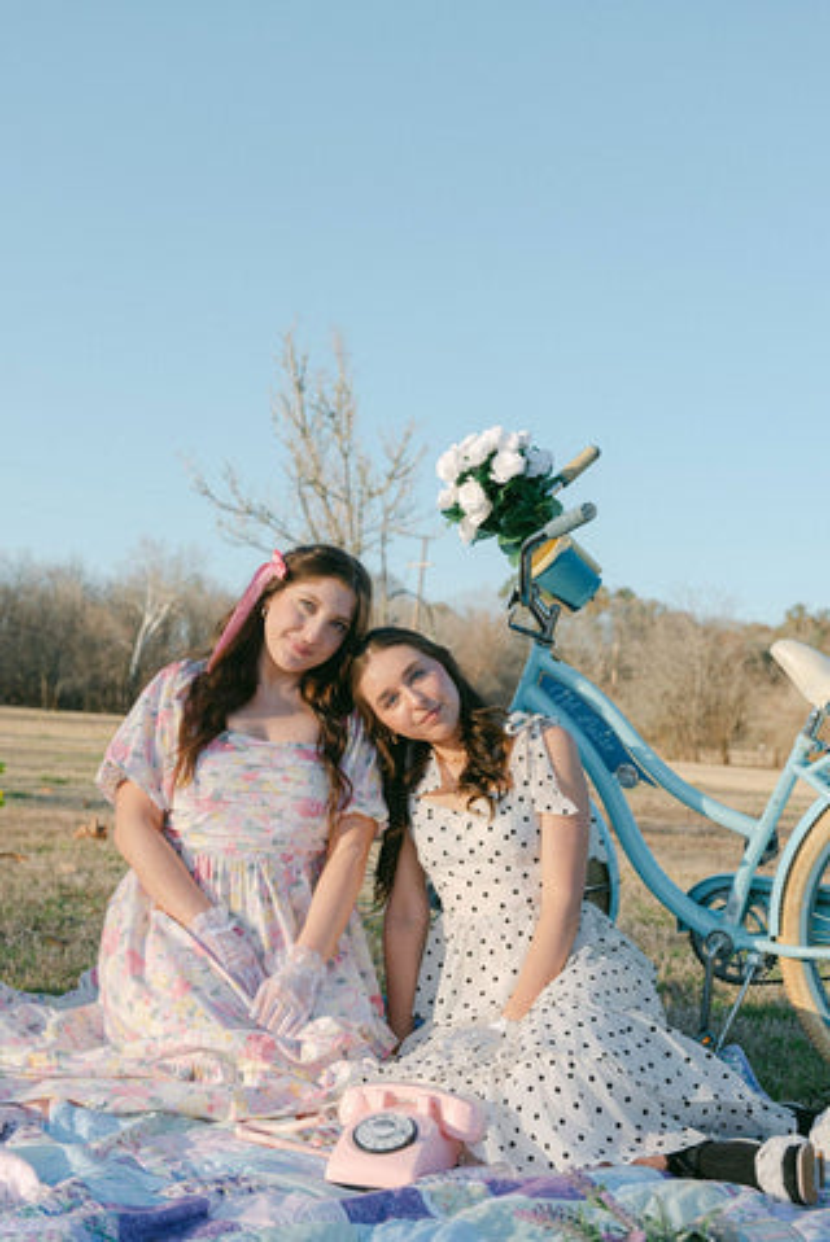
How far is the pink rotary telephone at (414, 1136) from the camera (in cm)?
259.0
